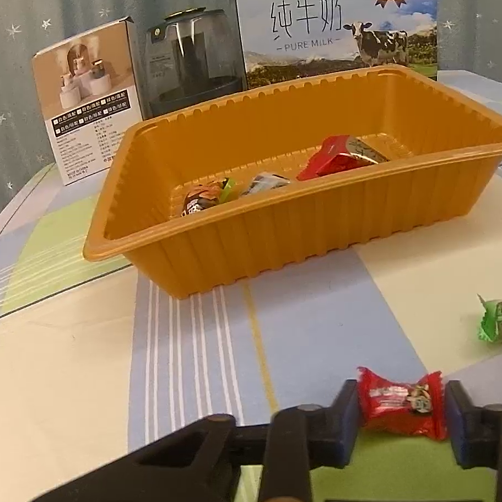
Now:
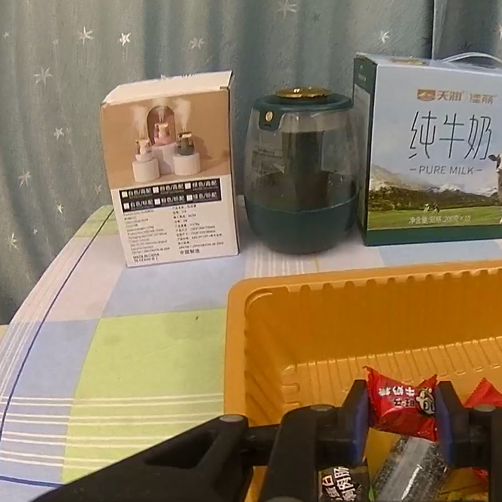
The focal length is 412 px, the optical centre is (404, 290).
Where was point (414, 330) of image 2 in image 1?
[275, 138]
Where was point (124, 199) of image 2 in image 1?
[55, 126]
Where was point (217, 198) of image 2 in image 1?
[127, 106]
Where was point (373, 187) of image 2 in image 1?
[249, 69]
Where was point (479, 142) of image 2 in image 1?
[332, 17]
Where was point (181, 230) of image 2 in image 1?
[102, 140]
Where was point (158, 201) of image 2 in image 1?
[82, 120]
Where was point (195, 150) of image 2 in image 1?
[105, 72]
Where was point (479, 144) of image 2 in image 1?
[332, 18]
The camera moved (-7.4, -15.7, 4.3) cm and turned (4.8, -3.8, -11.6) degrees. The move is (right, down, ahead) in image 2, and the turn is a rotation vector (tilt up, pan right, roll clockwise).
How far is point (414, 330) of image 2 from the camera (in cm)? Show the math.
Match in image 1: (275, 138)
Lens distortion: too large to triangulate
Depth by eye: about 31.7 cm
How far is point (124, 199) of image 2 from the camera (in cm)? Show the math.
Match in image 1: (55, 126)
Lens distortion: too large to triangulate
Depth by eye: about 33.5 cm
